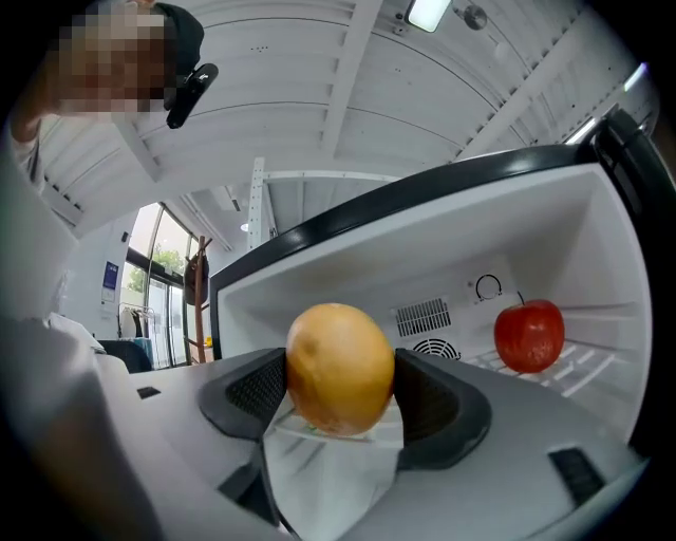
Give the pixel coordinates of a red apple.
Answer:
[530, 334]

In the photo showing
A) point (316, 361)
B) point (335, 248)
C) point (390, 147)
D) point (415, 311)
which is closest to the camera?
point (316, 361)

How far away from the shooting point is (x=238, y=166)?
133.7 cm

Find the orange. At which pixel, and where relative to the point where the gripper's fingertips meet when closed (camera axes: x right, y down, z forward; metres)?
(340, 367), offset (0.008, -0.008, -0.039)

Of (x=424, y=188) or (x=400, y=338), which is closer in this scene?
(x=424, y=188)

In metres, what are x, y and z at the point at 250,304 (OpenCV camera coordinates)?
(-0.092, 0.036, 0.153)

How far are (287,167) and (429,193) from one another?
70.54 inches

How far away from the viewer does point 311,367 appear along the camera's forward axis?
0.070m

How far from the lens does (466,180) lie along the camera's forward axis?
6.7 cm

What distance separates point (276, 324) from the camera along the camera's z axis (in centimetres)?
18.9

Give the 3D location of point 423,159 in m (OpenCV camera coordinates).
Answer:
(1.166, -1.542, 1.797)

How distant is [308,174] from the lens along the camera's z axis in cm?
69.5

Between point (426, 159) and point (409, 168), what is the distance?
33.4 centimetres

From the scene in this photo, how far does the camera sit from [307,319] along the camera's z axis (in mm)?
81

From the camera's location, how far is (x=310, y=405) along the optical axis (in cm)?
6.9

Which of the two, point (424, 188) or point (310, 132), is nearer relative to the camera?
point (424, 188)

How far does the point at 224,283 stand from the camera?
5.48 inches

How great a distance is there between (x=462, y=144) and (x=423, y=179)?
274.2cm

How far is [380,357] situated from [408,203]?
83 millimetres
